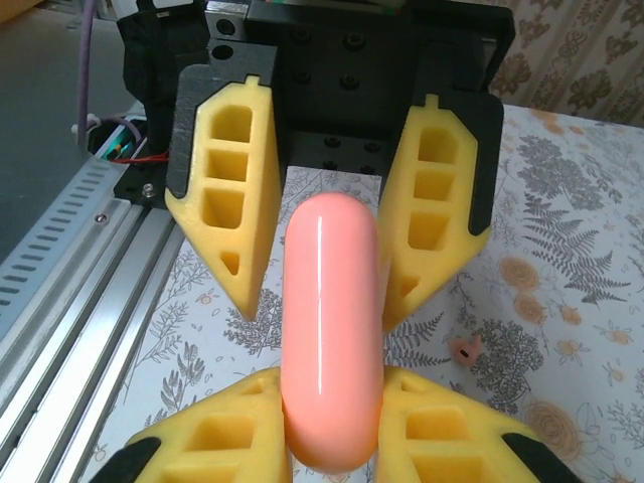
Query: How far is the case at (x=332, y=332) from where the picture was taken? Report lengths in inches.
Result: 2.9
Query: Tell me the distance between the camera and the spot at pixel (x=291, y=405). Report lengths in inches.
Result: 2.9
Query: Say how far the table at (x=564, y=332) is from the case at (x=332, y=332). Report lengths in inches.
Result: 13.6
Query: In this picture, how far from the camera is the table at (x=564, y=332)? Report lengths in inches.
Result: 13.5
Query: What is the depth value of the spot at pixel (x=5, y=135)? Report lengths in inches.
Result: 16.5
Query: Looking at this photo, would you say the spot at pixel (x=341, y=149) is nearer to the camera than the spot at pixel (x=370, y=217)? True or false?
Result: false
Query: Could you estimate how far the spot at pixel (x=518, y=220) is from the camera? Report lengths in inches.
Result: 17.2
